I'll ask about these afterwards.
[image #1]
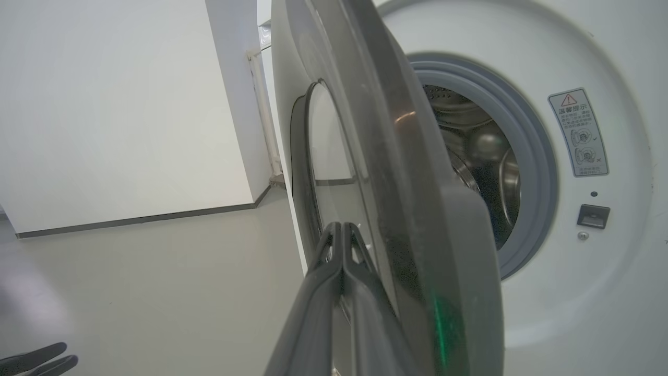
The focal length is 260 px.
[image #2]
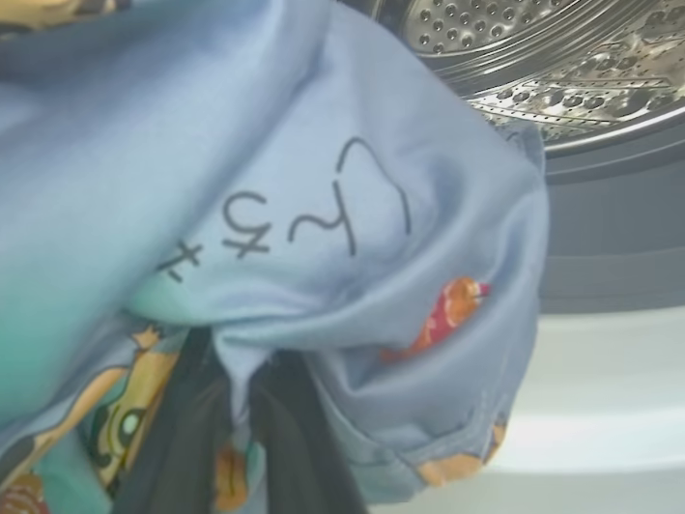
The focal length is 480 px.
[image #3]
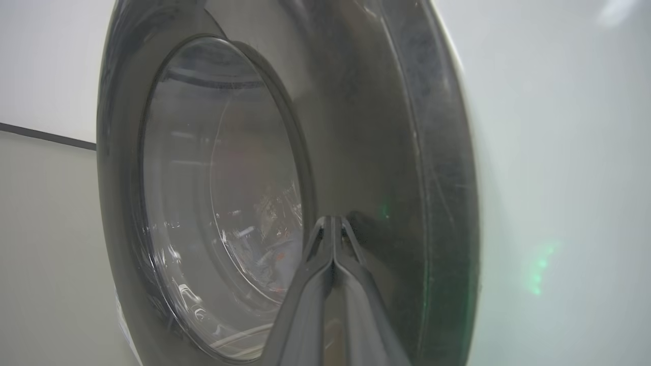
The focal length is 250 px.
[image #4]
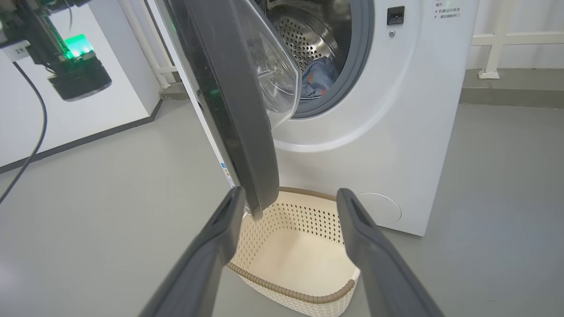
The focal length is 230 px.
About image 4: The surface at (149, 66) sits 66.5 inches from the camera.
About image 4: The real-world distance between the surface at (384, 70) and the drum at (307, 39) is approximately 16.4 inches.
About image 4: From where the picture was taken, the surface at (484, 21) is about 32.3 inches away.
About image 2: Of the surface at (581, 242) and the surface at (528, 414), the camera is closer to the surface at (581, 242).
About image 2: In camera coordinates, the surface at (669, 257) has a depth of 5.5 inches.
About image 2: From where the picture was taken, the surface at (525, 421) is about 7.7 inches away.
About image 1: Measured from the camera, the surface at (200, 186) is 62.5 inches away.
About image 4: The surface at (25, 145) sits 54.2 inches from the camera.
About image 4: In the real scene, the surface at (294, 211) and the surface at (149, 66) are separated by 67.5 inches, point to point.
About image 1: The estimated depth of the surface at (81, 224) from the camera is 64.2 inches.
